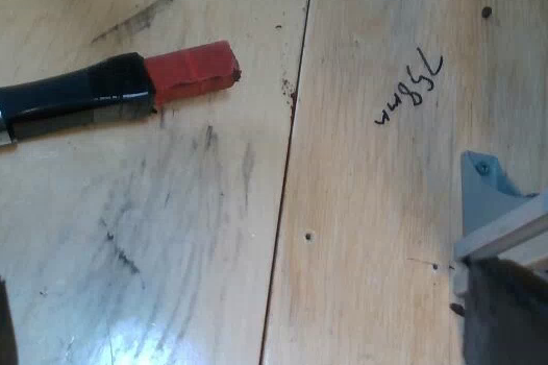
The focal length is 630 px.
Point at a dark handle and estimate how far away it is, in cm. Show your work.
Location: (111, 91)
Edges: (3, 118), (150, 81)
Size in the image = √((150 − 3)² + (118 − 81)²) = 152 px
Actual size ≈ 7.1 cm
Distance from the camera = focal length × actual size / size in the image = 630 × 7.1 / 152 = 29.4 cm
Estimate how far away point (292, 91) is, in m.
0.355
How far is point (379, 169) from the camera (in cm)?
34.6
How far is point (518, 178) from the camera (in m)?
0.362
